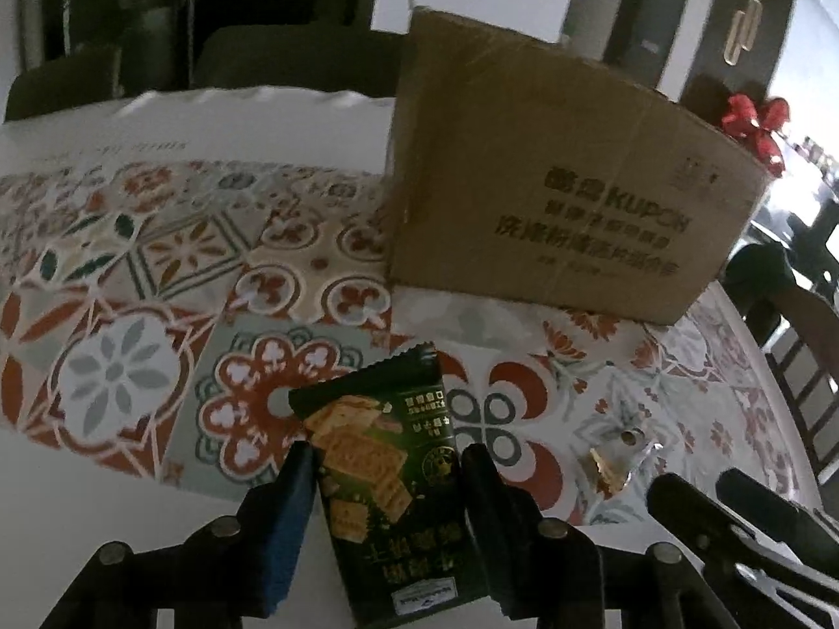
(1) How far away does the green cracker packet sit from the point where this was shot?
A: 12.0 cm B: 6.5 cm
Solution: A
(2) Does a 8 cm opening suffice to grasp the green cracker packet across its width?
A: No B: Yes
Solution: B
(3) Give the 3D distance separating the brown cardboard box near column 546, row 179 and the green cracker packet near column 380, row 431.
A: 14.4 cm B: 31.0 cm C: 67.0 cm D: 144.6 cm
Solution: A
